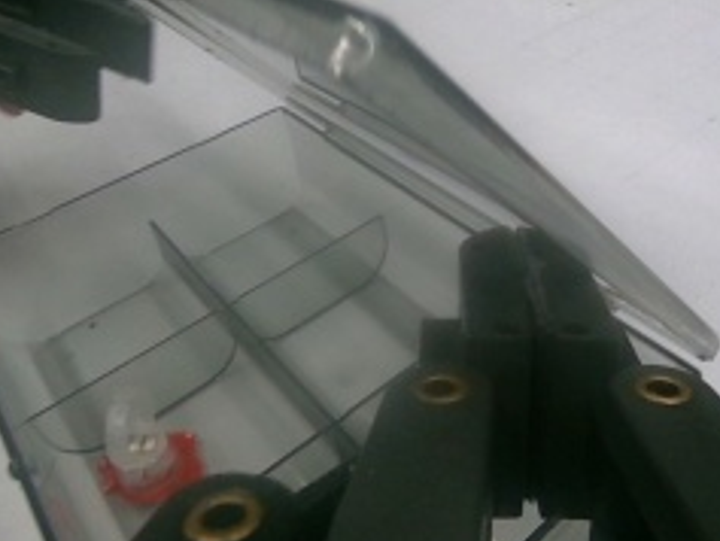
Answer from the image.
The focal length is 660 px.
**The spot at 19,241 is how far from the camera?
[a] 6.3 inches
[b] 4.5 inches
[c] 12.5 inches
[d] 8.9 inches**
[d] 8.9 inches

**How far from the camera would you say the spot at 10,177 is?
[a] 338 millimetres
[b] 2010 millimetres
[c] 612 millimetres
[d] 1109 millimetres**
[a] 338 millimetres

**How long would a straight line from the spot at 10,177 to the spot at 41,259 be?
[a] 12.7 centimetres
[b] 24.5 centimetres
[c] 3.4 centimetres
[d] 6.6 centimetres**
[a] 12.7 centimetres

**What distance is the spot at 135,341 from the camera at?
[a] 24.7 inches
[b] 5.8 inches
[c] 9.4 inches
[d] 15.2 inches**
[c] 9.4 inches

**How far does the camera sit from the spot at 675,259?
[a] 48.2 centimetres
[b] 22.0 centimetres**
[b] 22.0 centimetres

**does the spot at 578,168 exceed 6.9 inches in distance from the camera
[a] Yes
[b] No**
[a] Yes

